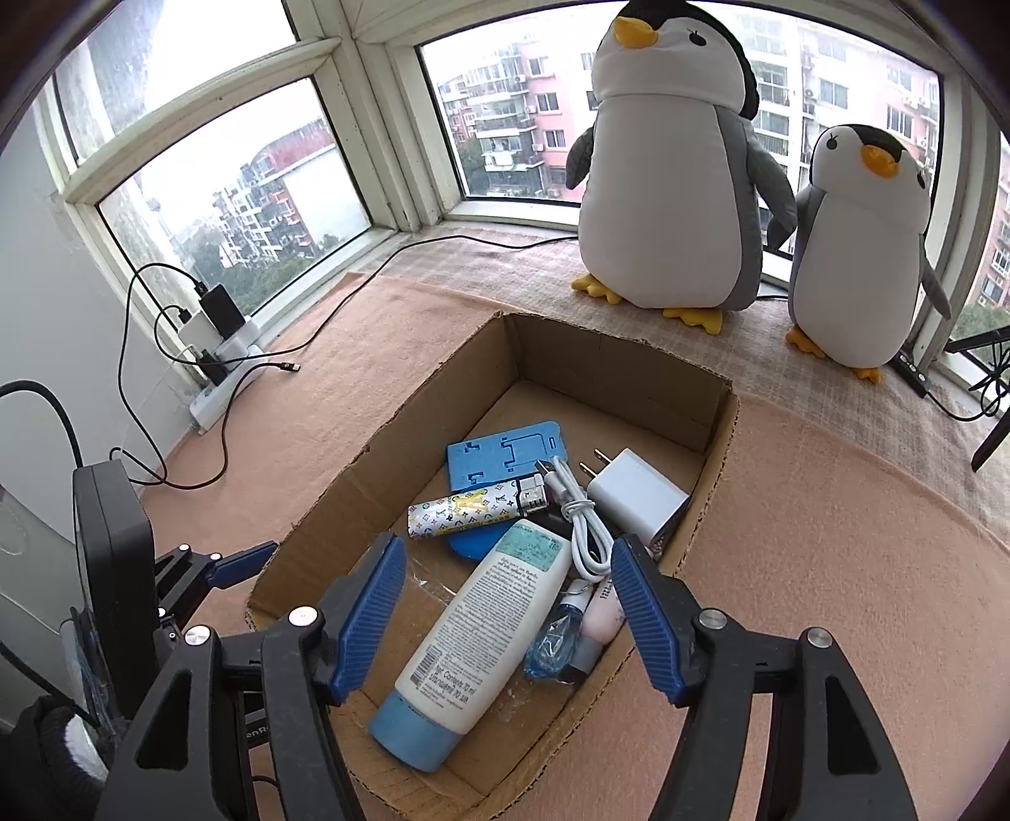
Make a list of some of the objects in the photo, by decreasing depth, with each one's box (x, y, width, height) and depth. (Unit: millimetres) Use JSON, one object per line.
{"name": "white power strip", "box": [190, 345, 78, 89], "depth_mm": 367}
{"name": "black power adapter", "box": [199, 284, 47, 56], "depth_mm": 358}
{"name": "cardboard box", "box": [249, 313, 490, 508], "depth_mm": 251}
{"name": "blue plastic case", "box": [447, 421, 120, 140], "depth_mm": 250}
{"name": "patterned lighter", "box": [408, 474, 140, 64], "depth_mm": 212}
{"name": "white charging cable", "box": [542, 456, 72, 128], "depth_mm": 198}
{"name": "white power adapter", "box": [579, 448, 110, 106], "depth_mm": 195}
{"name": "small blue bottle", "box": [524, 578, 69, 102], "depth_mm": 162}
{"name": "white lotion tube", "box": [369, 520, 202, 252], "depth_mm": 159}

